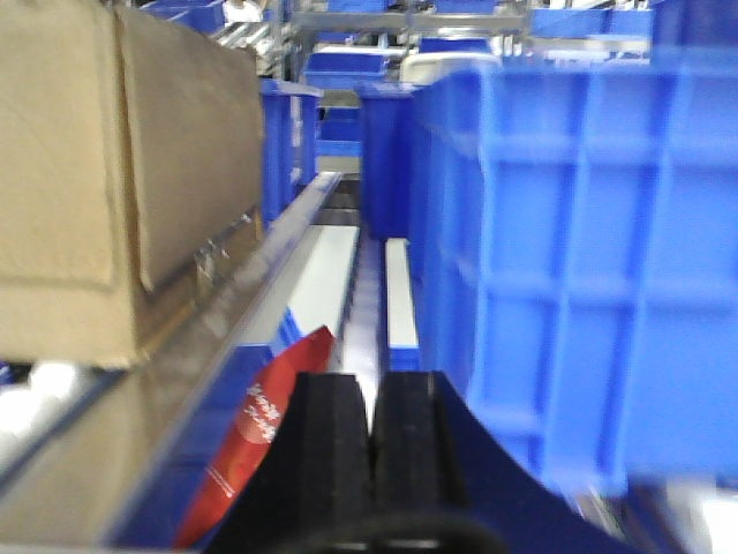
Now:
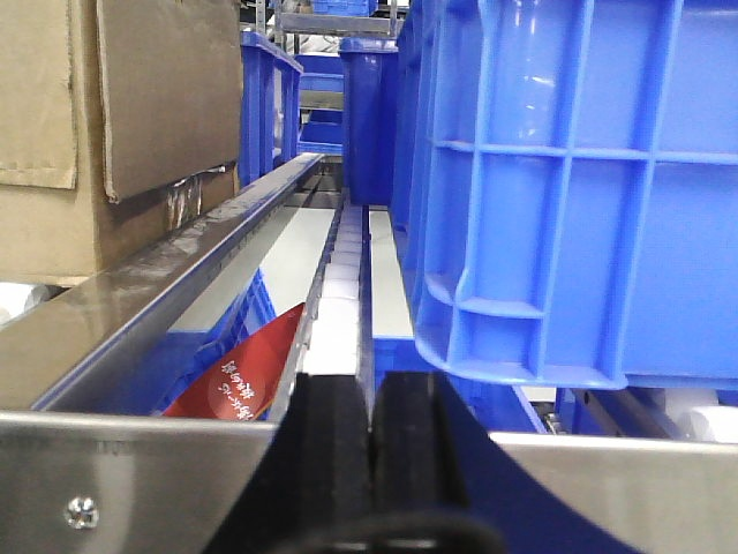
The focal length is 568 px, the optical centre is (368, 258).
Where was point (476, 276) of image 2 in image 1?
[483, 390]
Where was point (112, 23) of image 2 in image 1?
[144, 126]
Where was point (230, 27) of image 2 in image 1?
[249, 83]
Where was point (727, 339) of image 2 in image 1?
[718, 447]
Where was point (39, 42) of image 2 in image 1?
[79, 154]
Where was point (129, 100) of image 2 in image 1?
[160, 192]
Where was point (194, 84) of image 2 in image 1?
[218, 150]
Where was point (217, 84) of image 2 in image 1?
[239, 140]
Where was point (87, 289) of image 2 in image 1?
[126, 382]
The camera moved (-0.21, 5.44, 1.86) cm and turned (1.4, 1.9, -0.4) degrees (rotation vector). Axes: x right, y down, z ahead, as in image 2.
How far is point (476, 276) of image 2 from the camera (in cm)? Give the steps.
Same point in image 1: (483, 390)
Lens distortion: small
Without the rotation = (483, 390) rotated by (-1.4, -1.9, 0.4) degrees = (463, 405)
Disparity in y = 405 - 276 = 129 px
Pixels from centre = 405 - 258 = 147 px
Depth = (focal length * move down - pixels from centre * move ahead) / disparity = (568 * 5.44 - 147 * 1.86) / 129 = (3089.92 - 273.42) / 129 = 2816.5 / 129 = 21.8 cm
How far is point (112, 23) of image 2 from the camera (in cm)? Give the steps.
Same point in image 1: (144, 126)
Lens distortion: small
Without the rotation = (144, 126) rotated by (-1.4, -1.9, 0.4) degrees = (124, 137)
Disparity in y = 137 - 23 = 114 px
Pixels from centre = 137 - 258 = -121 px
Depth = (focal length * move down - pixels from centre * move ahead) / disparity = (568 * 5.44 - (-121) * 1.86) / 114 = (3089.92 - (-225.06)) / 114 = 3314.98 / 114 = 29.1 cm
